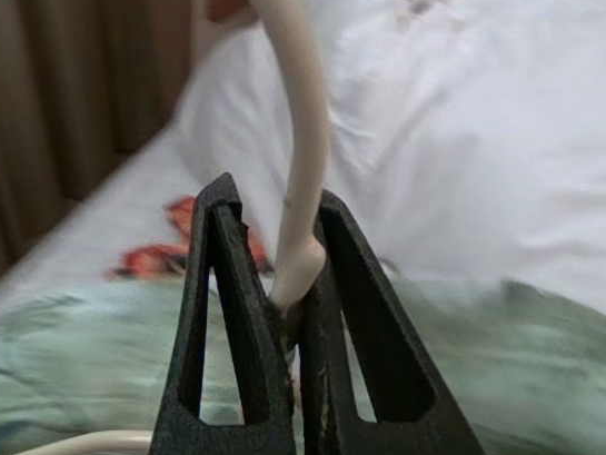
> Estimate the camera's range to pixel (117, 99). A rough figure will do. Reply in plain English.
It's about 215 cm away.
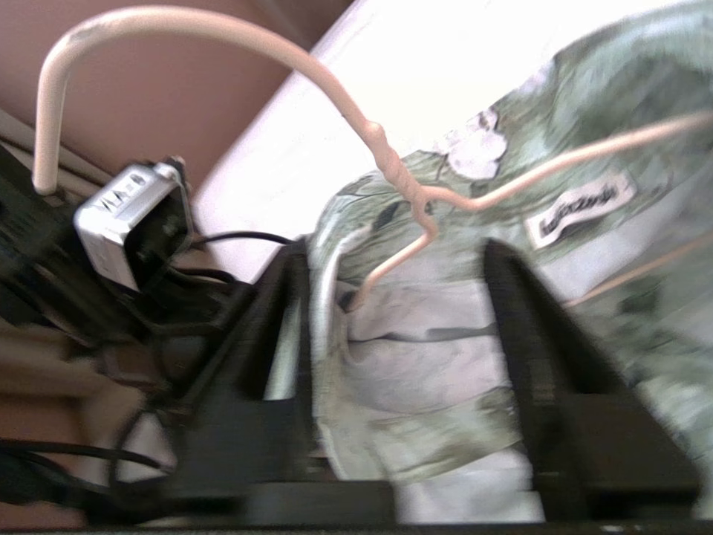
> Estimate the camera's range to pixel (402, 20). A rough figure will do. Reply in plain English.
It's about 79 cm away.
